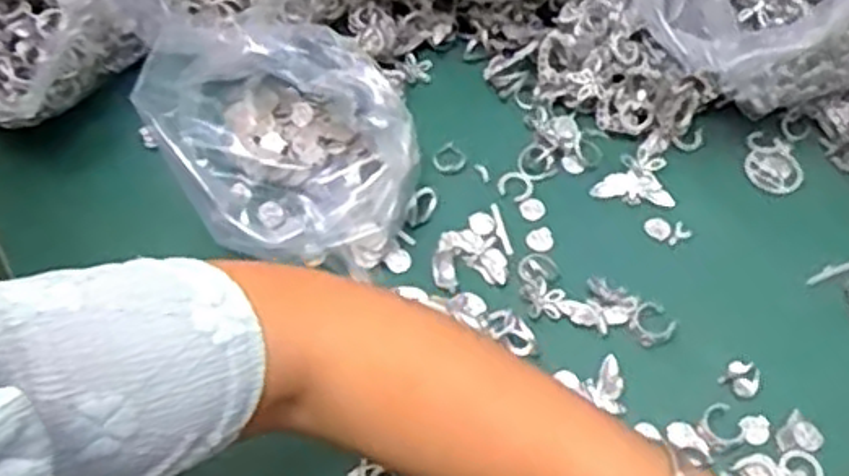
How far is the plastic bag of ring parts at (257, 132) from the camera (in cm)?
54.8
